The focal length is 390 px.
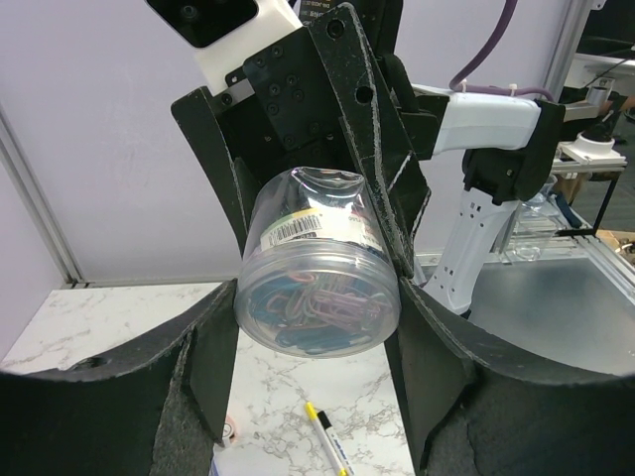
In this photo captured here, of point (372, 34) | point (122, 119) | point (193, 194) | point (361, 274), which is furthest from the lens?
point (193, 194)

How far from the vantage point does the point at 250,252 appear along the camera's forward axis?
0.140 metres

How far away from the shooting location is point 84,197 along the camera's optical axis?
2.643 ft

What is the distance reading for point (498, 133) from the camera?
0.422m

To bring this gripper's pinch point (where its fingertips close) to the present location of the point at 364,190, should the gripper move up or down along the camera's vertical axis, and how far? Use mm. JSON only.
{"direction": "up", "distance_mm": 38}

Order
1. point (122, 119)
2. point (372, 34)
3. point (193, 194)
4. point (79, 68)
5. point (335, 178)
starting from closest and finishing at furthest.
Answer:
point (335, 178)
point (372, 34)
point (79, 68)
point (122, 119)
point (193, 194)

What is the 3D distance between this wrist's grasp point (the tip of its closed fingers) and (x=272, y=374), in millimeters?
583

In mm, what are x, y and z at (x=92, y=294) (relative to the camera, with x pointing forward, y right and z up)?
(841, -502, -119)

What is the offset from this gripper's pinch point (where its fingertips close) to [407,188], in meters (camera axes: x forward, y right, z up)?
(0.041, 0.043, 0.043)

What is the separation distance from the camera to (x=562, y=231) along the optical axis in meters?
1.013

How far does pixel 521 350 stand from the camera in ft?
0.270

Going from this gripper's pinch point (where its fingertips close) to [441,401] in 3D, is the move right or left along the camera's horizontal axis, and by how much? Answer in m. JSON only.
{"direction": "right", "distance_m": 0.030}

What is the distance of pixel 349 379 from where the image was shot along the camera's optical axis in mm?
673

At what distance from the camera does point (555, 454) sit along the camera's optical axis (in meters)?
0.053

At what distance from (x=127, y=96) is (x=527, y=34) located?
0.727 metres

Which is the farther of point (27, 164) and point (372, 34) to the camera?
point (27, 164)

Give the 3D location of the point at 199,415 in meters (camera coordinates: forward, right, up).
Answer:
(0.098, -0.031, -0.045)

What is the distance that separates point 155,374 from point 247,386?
63.8cm

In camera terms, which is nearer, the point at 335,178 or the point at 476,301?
the point at 335,178

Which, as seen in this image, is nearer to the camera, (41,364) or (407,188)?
(407,188)

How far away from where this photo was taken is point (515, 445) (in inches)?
2.39

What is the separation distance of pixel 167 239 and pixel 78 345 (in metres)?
0.276

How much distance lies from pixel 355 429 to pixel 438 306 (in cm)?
56.1

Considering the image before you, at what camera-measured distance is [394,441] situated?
58.7 cm

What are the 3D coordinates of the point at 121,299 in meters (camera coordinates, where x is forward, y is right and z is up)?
(0.827, -0.431, -0.129)

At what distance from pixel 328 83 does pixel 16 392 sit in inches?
7.20

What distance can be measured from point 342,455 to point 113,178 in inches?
26.43
